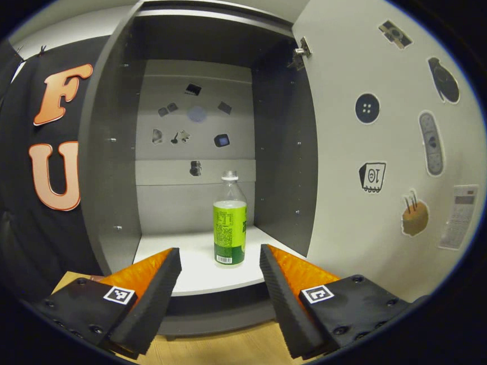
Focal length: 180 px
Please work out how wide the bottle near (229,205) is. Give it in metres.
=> 0.058
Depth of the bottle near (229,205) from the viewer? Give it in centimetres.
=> 30.3
